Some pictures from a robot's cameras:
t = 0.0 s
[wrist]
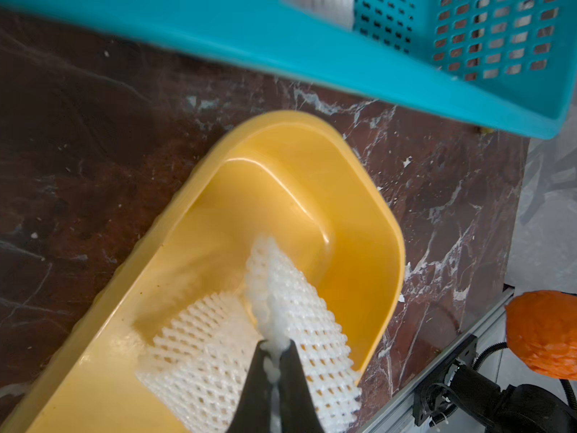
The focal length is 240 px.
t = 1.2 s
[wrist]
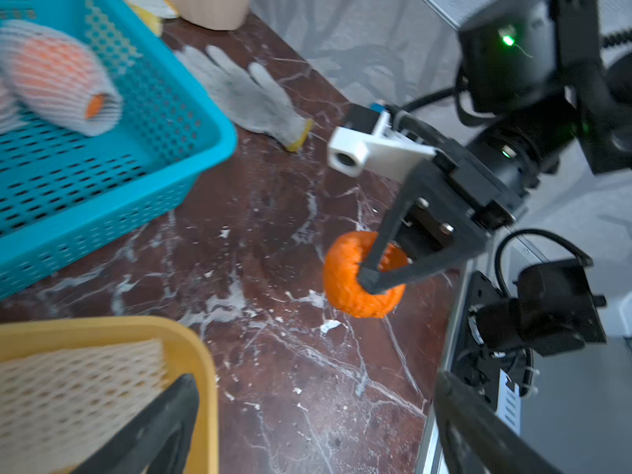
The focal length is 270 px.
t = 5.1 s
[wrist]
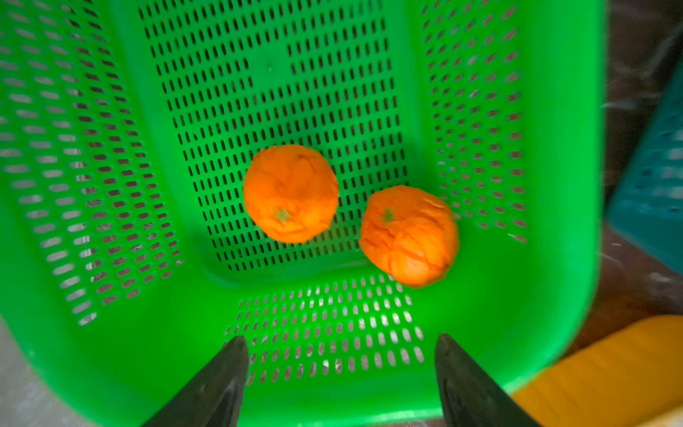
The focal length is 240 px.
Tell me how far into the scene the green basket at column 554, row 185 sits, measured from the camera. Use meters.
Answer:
roughly 0.092 meters
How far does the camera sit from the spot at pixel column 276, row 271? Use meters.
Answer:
roughly 0.207 meters
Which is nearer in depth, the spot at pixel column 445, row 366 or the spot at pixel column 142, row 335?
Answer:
the spot at pixel column 445, row 366
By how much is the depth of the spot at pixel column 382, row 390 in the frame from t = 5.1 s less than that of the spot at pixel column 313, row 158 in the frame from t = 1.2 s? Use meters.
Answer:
0.312 meters
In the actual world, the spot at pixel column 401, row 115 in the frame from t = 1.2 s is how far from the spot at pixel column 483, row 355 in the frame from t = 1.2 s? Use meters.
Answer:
roughly 0.331 meters
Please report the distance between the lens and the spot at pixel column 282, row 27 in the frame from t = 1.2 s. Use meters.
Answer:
roughly 0.623 meters
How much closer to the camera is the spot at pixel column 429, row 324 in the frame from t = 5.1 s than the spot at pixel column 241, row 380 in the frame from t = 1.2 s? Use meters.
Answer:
0.108 meters
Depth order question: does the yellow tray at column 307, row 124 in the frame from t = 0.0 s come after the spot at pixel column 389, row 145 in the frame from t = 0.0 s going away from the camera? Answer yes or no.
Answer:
no
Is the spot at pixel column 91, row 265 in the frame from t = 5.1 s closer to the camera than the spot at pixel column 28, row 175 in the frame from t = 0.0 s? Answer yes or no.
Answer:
no
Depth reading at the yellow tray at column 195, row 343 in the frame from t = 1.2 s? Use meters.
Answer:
roughly 0.187 meters
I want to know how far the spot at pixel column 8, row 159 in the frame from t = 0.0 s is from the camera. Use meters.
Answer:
roughly 0.100 meters
